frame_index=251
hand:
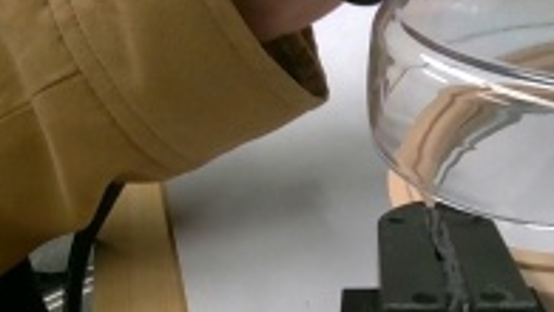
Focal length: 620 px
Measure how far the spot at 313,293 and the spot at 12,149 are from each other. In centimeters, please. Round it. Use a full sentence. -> Between the spot at 313,293 and the spot at 12,149, the distance is 12 cm.
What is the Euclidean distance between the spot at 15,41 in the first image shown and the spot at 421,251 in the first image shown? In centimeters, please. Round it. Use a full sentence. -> A straight line from the spot at 15,41 in the first image shown to the spot at 421,251 in the first image shown would be 18 cm long.
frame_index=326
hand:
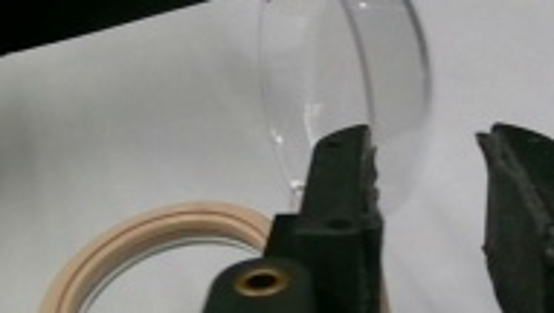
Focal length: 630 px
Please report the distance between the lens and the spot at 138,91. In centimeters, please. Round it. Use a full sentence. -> The camera's distance to the spot at 138,91 comes out to 46 cm.
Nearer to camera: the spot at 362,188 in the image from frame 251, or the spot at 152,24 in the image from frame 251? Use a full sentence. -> Comparing how far the spot at 362,188 in the image from frame 251 and the spot at 152,24 in the image from frame 251 are from the camera, the nearer is the spot at 152,24 in the image from frame 251.
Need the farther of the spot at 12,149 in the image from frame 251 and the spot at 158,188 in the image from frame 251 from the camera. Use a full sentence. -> Ranking the spot at 12,149 in the image from frame 251 and the spot at 158,188 in the image from frame 251 by depth, the farther comes out as the spot at 158,188 in the image from frame 251.
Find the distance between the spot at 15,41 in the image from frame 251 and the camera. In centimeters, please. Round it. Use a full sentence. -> The depth of the spot at 15,41 in the image from frame 251 is 22 cm.
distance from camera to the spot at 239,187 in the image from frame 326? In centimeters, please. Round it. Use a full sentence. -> The distance from the camera to the spot at 239,187 in the image from frame 326 is 37 cm.
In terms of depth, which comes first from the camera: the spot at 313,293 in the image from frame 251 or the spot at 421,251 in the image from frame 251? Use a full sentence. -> The spot at 313,293 in the image from frame 251 and the spot at 421,251 in the image from frame 251 differ in depth, and the closer of them is the spot at 421,251 in the image from frame 251.
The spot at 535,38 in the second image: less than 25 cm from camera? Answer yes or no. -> no
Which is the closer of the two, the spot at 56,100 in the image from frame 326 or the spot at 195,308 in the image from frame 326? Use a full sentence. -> Comparing the spot at 56,100 in the image from frame 326 with the spot at 195,308 in the image from frame 326, the nearer to the camera is the spot at 195,308 in the image from frame 326.
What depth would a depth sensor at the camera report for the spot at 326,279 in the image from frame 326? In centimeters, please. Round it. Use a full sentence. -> The camera is separated from the spot at 326,279 in the image from frame 326 by 7 cm.
